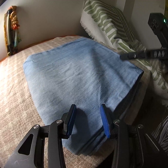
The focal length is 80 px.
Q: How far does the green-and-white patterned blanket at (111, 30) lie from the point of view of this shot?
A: 39.9 centimetres
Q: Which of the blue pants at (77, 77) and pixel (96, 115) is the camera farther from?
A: The blue pants at (77, 77)
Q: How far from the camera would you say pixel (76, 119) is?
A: 10.4 centimetres
